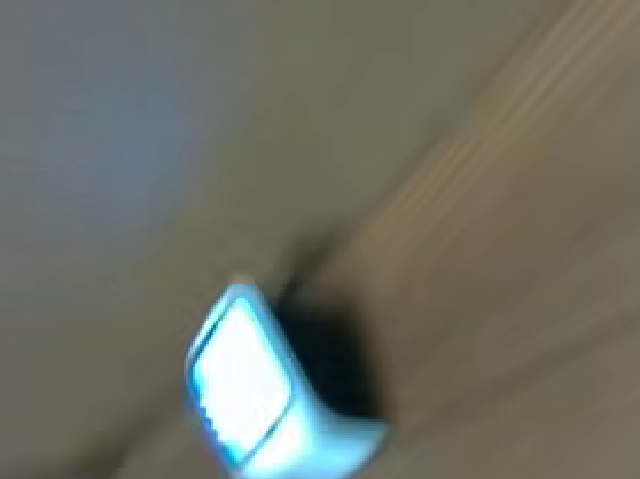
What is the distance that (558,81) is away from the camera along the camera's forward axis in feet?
1.228

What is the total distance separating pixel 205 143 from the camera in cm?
45.0

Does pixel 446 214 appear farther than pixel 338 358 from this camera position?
No

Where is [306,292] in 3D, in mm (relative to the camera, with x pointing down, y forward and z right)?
(42, 599, -8)

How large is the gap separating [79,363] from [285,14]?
0.419 meters

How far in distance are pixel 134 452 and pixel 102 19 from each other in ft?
2.133

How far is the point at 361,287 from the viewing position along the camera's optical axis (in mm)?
527

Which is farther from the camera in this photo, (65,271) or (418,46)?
(65,271)

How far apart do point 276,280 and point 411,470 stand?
203 millimetres

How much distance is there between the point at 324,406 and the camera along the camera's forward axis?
1.573 feet

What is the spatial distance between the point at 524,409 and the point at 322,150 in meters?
0.201

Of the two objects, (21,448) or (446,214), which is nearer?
(446,214)

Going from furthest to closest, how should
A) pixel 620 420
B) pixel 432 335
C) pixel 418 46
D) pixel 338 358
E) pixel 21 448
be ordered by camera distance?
1. pixel 21 448
2. pixel 338 358
3. pixel 432 335
4. pixel 418 46
5. pixel 620 420

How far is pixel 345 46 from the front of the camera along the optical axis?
0.397 meters

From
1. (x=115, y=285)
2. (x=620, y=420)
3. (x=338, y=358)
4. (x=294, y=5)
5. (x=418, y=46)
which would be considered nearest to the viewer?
(x=620, y=420)

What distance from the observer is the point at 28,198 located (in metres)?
0.479

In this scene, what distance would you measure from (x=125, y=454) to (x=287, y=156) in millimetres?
568

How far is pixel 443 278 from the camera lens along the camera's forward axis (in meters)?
0.443

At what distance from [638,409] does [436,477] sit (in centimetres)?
15.4

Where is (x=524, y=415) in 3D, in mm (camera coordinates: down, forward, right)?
(91, 369, 105)

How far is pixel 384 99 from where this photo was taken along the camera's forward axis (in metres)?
0.434

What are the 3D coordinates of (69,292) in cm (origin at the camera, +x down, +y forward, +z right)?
(3.8, 58.1, -17.5)

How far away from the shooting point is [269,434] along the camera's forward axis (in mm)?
476
